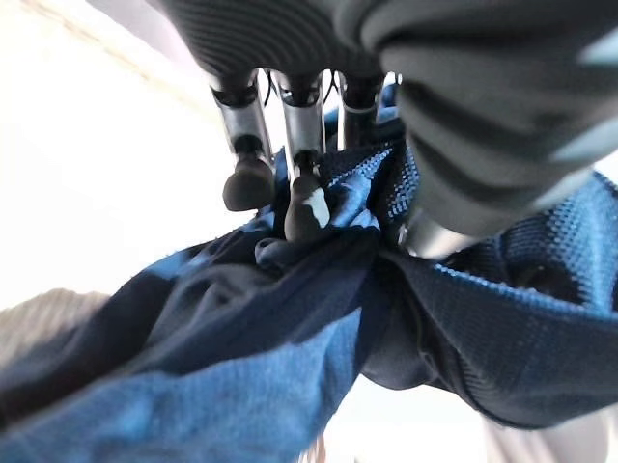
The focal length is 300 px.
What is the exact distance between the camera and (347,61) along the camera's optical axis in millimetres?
69

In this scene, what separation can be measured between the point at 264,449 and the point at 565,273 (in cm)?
9.2

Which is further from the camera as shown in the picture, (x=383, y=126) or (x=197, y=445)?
(x=383, y=126)

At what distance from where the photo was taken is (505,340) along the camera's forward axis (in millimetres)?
78

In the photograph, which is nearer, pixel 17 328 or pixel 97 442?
pixel 97 442

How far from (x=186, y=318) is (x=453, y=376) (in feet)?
0.295

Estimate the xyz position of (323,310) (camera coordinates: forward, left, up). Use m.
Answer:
(0.094, -0.002, -0.019)

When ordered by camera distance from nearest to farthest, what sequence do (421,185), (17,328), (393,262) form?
1. (421,185)
2. (393,262)
3. (17,328)

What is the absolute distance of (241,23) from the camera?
6.1cm

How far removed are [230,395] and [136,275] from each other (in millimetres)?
67

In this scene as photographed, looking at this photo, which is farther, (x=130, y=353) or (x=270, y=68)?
(x=130, y=353)

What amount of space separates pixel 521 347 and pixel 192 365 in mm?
89

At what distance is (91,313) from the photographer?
4.41 inches

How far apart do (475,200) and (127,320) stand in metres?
0.121

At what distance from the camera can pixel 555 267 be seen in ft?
0.261

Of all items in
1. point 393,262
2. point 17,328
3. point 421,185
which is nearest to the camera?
point 421,185

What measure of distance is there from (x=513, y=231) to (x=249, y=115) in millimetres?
90

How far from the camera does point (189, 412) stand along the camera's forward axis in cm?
8.2

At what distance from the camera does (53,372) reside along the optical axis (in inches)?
3.93

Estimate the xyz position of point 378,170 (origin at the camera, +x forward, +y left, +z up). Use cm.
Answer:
(10.7, -2.2, 2.8)

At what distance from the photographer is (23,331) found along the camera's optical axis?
0.496 ft

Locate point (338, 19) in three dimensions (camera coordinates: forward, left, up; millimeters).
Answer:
(53, -4, 40)

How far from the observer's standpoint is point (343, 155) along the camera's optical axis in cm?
11.1
